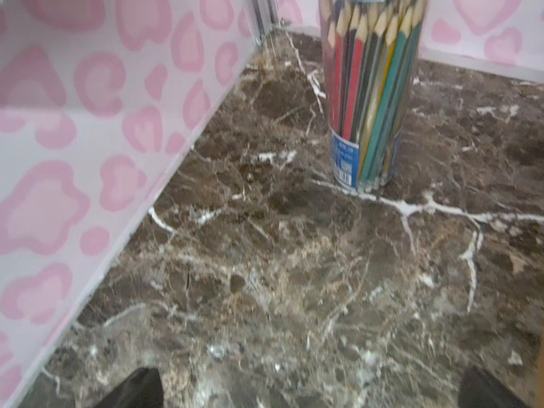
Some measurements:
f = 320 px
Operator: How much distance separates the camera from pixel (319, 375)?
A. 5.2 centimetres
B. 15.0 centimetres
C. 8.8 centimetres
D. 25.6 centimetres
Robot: D. 25.6 centimetres
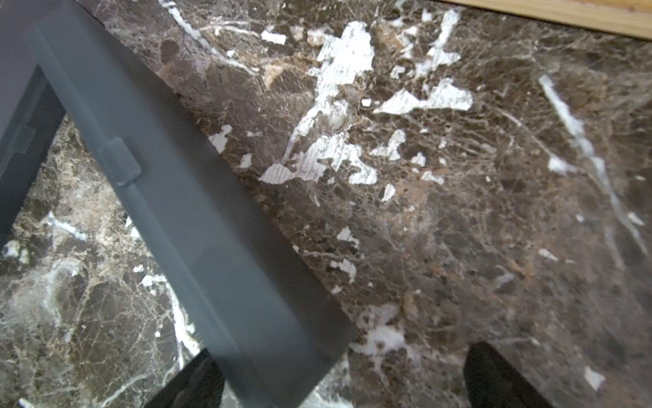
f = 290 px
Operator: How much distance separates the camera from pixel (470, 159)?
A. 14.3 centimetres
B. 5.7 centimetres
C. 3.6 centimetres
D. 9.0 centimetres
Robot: A. 14.3 centimetres
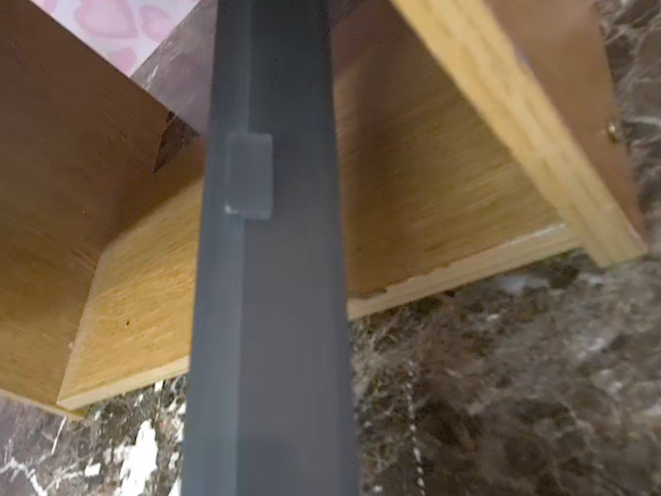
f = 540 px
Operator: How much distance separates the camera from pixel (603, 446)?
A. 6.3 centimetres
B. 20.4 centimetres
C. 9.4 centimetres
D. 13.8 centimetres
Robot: D. 13.8 centimetres
